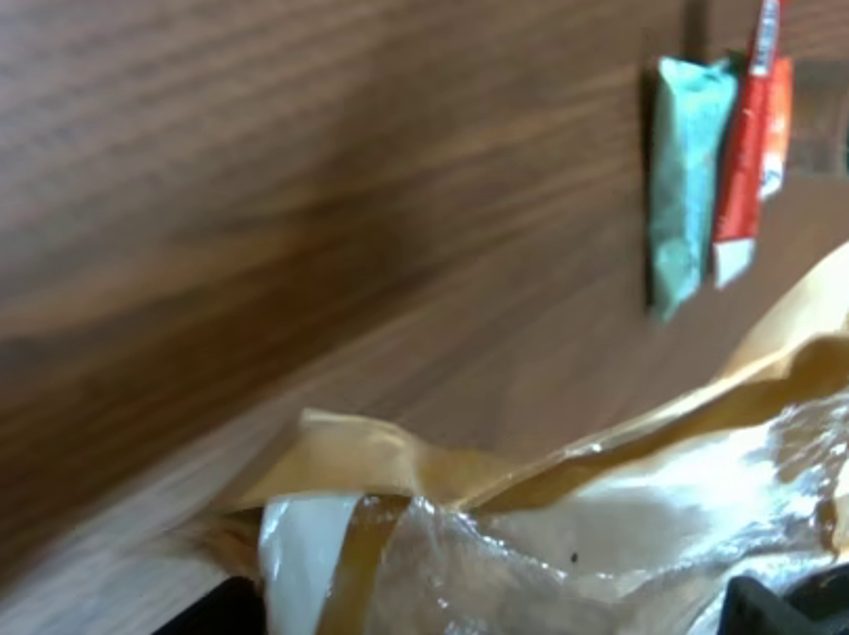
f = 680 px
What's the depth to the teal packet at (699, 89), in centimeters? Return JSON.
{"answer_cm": 30.3}
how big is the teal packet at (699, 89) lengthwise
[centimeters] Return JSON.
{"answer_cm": 11.5}
